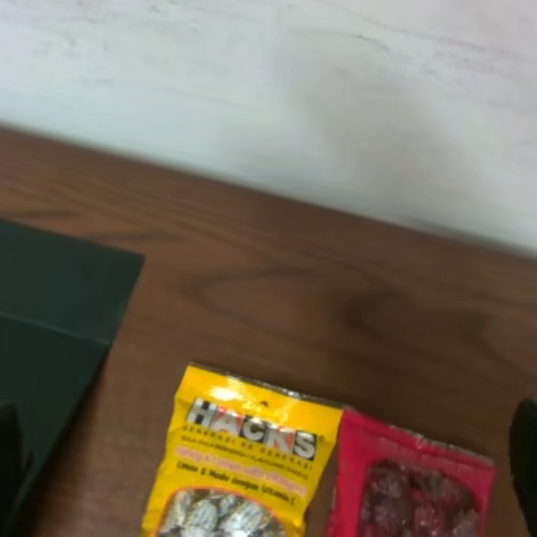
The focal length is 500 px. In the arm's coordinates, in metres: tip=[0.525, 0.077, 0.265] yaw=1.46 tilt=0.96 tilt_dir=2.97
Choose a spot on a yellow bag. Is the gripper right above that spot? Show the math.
Yellow bag: pixel (251, 435)
Going straight down, the gripper lands at: (226, 513)
Gap right in the picture ≈ 0.015 m
Gap up in the picture ≈ 0.048 m
Picture right, in the arm's axes = (cos(yaw), sin(yaw)) = (cos(1.46), sin(1.46)) = (0.111, 0.994)
Picture up, in the arm's axes = (-sin(yaw), cos(yaw)) = (-0.994, 0.111)
Move = gap right × picture right + gap up × picture up = 0.015 × (0.111, 0.994) + 0.048 × (-0.994, 0.111) = (-0.046, 0.020) m
Target = tip + move = (0.525, 0.077) + (-0.046, 0.020) = (0.479, 0.097) m
Length of the move = √((-0.046)² + 0.020²) = 0.050 m
Lined up (within 0.02 m)? 0.050 ≥ 0.02, so no
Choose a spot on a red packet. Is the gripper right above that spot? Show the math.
Red packet: pixel (412, 483)
Going straight down, the gripper lands at: (226, 513)
Gap right in the picture ≈ 0.120 m
Gap up in the picture ≈ 0.019 m
Picture right, in the arm's axes = (cos(yaw), sin(yaw)) = (cos(1.46), sin(1.46)) = (0.111, 0.994)
Picture up, in the arm's axes = (-sin(yaw), cos(yaw)) = (-0.994, 0.111)
Move = gap right × picture right + gap up × picture up = 0.120 × (0.111, 0.994) + 0.019 × (-0.994, 0.111) = (-0.006, 0.121) m
Target = tip + move = (0.525, 0.077) + (-0.006, 0.121) = (0.519, 0.198) m
Length of the move = √((-0.006)² + 0.121²) = 0.121 m
Lined up (within 0.02 m)? 0.121 ≥ 0.02, so no
